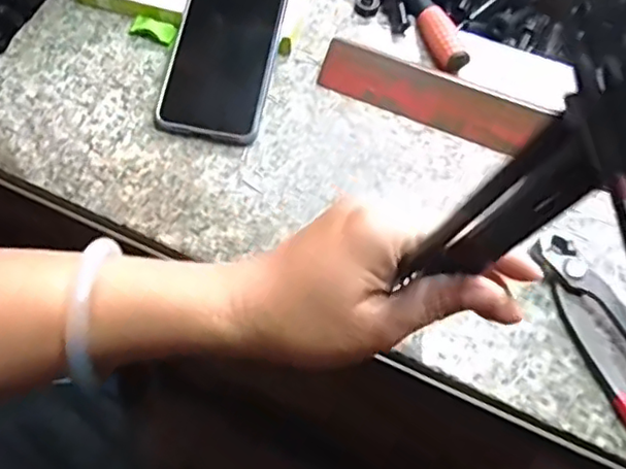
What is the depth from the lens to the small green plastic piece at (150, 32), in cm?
49.6
